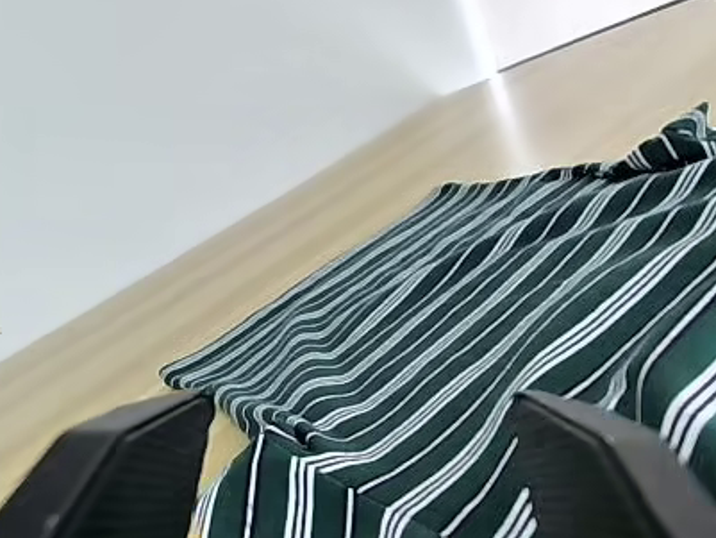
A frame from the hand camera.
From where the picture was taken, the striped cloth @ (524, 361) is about 0.231 meters away.
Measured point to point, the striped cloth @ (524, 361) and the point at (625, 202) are 0.146 meters apart.
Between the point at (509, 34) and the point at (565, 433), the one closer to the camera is the point at (565, 433).
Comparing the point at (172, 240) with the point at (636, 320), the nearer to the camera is the point at (636, 320).
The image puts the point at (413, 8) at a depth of 0.844 meters.
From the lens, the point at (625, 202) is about 0.323 meters away.
